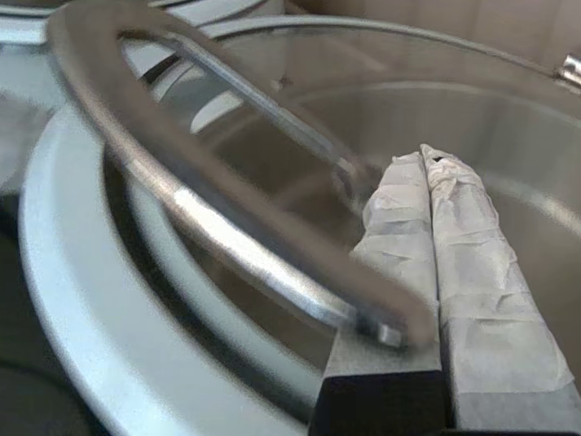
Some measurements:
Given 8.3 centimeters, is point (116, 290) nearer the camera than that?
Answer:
no
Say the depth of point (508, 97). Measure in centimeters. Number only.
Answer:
33
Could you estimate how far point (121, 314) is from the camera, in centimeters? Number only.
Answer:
14
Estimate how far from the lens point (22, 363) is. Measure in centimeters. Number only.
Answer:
33
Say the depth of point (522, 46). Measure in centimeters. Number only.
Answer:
41
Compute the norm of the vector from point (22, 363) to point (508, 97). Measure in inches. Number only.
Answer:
13
